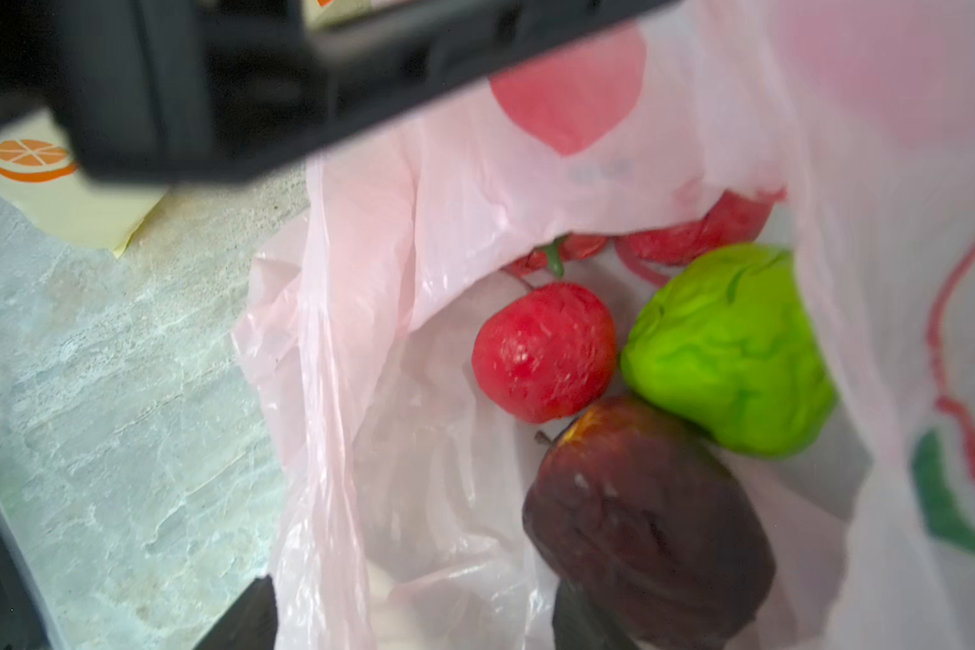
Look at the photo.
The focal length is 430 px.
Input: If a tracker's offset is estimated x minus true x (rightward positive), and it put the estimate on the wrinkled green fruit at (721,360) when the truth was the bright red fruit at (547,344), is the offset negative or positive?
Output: Positive.
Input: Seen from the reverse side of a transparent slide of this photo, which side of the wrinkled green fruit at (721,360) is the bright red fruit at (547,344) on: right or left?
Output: Right.
